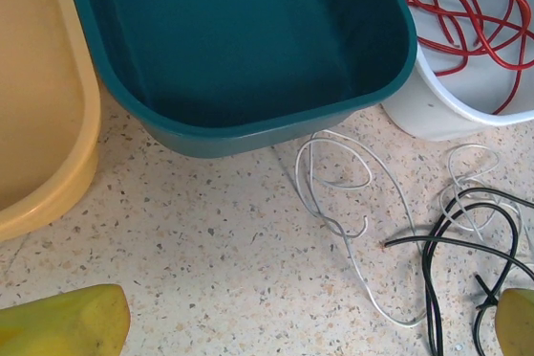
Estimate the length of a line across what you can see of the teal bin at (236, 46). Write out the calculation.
True size ≈ 15.7 cm
Edges: (90, 49), (416, 49)
Apparent size = 416 - 90 = 326 px
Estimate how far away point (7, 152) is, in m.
0.18
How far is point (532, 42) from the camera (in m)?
0.30
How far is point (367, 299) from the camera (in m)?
0.23
